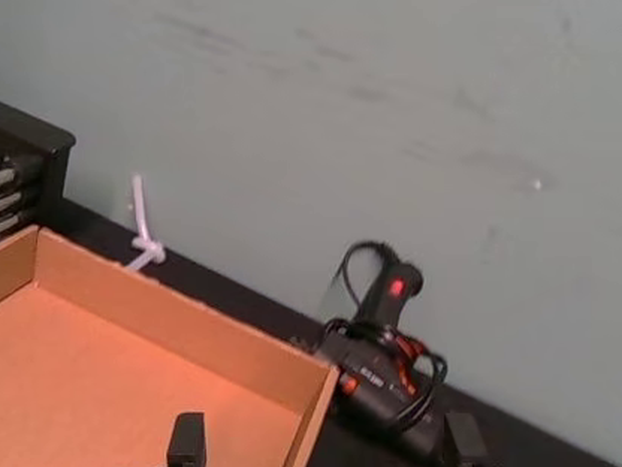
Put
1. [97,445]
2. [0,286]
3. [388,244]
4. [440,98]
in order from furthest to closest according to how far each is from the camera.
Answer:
[388,244]
[440,98]
[0,286]
[97,445]

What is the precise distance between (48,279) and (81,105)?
0.148 m

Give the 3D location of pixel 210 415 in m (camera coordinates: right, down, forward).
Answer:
(-0.055, 0.099, 0.317)

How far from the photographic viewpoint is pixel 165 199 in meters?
0.442

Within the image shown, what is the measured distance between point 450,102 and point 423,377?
7.42 inches

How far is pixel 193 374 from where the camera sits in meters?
0.339

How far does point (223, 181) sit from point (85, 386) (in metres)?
0.176

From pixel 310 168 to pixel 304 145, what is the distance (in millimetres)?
16

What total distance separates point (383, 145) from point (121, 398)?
0.218m

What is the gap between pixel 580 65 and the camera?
0.336m

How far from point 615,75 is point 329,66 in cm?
16.5

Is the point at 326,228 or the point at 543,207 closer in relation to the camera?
the point at 543,207

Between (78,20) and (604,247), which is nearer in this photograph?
(604,247)

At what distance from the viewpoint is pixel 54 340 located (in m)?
0.327

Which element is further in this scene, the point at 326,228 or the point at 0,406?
the point at 326,228

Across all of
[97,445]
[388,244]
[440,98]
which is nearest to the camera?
[97,445]

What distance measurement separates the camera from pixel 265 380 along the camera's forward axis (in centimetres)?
33.8

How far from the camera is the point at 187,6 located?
0.388 meters

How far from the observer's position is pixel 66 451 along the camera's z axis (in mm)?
268

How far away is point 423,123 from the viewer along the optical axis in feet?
1.214

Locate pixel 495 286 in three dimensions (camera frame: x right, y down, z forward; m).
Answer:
(0.123, 0.036, 0.394)

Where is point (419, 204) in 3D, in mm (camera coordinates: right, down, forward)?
(71, -19, 388)

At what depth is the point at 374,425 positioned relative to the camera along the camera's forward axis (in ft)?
1.082
